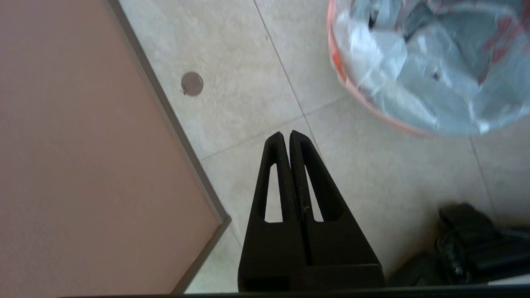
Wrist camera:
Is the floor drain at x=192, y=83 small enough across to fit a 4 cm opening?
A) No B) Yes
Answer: A) No
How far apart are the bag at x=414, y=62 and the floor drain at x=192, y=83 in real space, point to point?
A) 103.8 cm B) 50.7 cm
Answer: B) 50.7 cm
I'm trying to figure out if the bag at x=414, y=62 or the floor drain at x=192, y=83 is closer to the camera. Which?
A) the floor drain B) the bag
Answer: B) the bag
